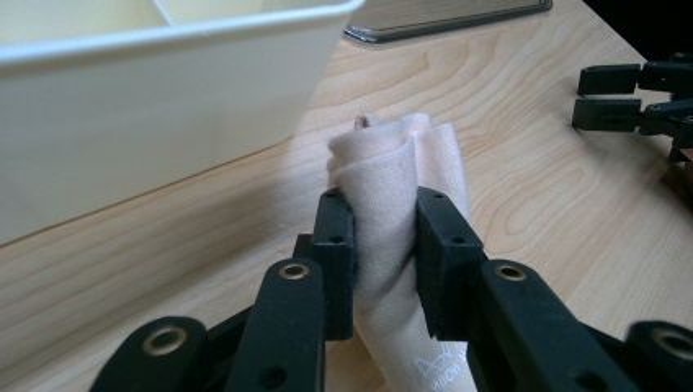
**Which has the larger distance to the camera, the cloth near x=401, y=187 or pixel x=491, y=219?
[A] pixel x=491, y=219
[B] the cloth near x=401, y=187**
A

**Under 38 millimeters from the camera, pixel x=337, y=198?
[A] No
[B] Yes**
A

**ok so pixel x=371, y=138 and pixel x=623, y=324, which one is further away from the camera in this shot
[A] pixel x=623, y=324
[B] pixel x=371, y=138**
A

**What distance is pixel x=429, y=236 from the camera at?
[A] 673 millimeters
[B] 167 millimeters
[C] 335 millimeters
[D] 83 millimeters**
D

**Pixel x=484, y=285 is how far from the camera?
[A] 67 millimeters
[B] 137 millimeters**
A

